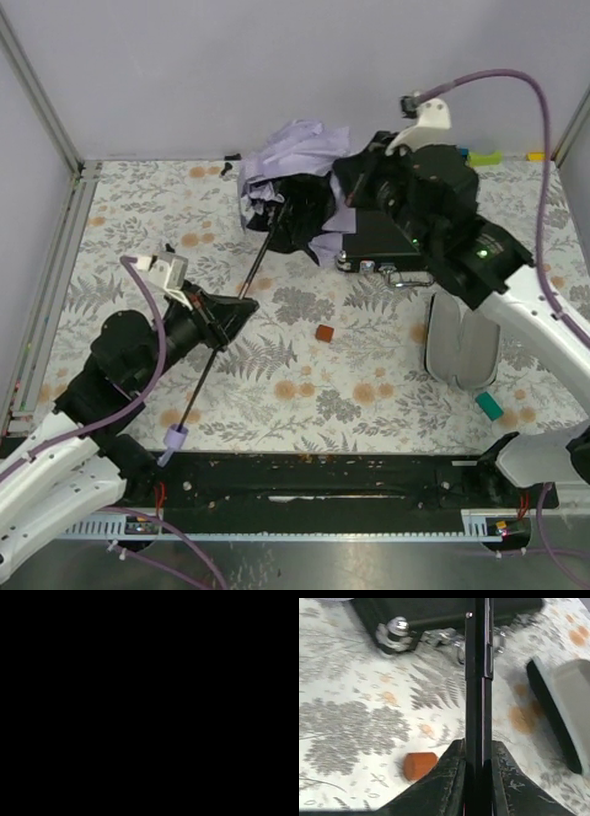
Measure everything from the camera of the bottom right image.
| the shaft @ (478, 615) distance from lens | 12.5 cm. |
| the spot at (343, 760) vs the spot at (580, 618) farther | The spot at (580, 618). |
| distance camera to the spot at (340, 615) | 50.4 cm. |
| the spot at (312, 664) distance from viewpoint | 44.7 cm. |
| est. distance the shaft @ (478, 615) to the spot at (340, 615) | 41.3 cm. |
